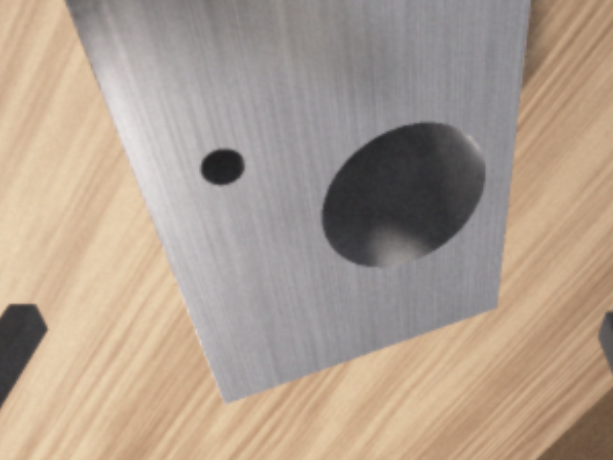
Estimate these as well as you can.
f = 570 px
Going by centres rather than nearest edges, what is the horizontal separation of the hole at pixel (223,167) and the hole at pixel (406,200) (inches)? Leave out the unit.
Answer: 2
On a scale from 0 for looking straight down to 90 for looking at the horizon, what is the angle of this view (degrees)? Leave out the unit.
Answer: 43
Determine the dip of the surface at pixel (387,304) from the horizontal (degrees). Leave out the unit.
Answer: 0
